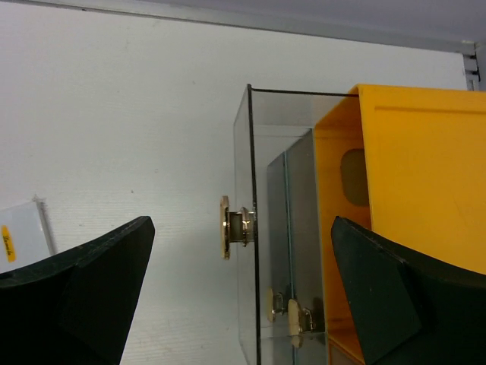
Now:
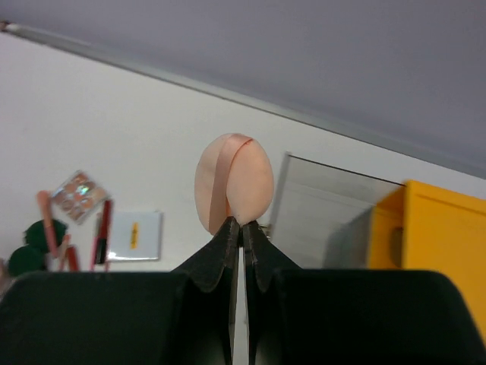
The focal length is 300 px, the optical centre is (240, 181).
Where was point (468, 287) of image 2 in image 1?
[458, 228]
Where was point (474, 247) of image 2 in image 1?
[460, 165]
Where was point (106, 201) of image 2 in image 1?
out of view
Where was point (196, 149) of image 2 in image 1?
[62, 97]
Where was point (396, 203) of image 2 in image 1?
[342, 119]
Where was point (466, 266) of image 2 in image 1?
[453, 197]
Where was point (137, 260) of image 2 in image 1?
hidden
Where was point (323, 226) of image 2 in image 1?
[257, 156]
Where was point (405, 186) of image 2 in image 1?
[357, 97]
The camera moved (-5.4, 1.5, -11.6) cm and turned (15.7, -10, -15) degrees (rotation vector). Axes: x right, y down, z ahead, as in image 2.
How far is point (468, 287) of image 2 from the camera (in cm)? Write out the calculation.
In image 1: (458, 228)
Lens distortion: small
With the camera's turn undone = (458, 228) rotated by (-15.7, 10, 15) degrees = (548, 418)
Shift in y = 418 - 287 = 131 px
Pixels from centre = 418 - 181 = 237 px
Depth = (focal length * move down - pixels from centre * move ahead) / shift = (300 * 1.5 - 237 * (-11.6)) / 131 = (450 - (-2749.2)) / 131 = 3199.2 / 131 = 24.4 cm
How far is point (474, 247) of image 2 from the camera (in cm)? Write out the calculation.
In image 1: (460, 165)
Lens distortion: small
With the camera's turn undone = (460, 165) rotated by (-15.7, 10, 15) degrees = (553, 332)
Shift in y = 332 - 247 = 85 px
Pixels from centre = 332 - 181 = 151 px
Depth = (focal length * move down - pixels from centre * move ahead) / shift = (300 * 1.5 - 151 * (-11.6)) / 85 = (450 - (-1751.6)) / 85 = 2201.6 / 85 = 25.9 cm
